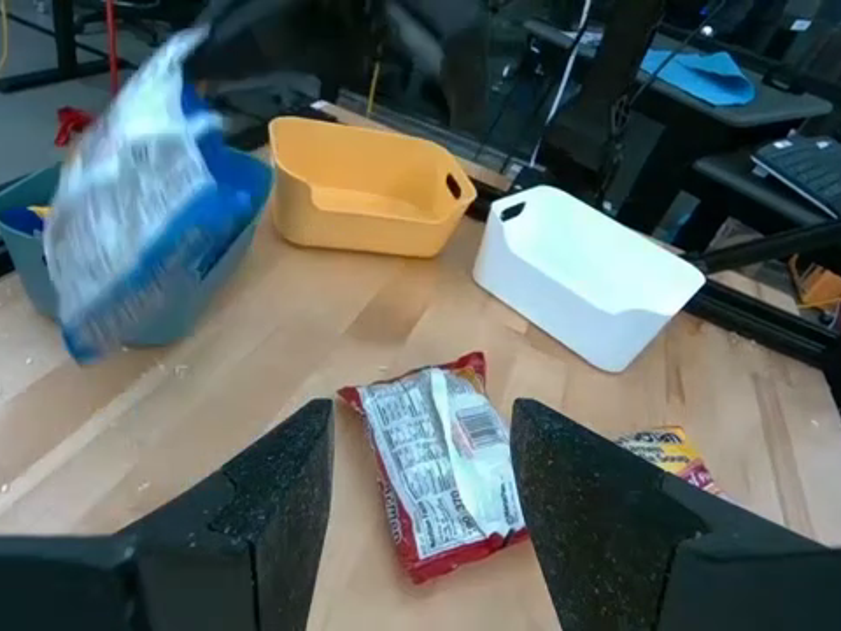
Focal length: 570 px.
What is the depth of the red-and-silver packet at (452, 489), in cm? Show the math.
Actual span ≈ 13.3 cm
Endpoints: (409, 372), (478, 560)
Span in pixels = √((478 − 409)² + (560 − 372)²) = 200 px
Distance from the camera = focal length × actual span / span in pixels = 570 × 13.3 / 200 = 37.9 cm
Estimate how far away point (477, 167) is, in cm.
83.2
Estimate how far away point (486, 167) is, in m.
0.84
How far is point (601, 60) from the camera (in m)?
0.58
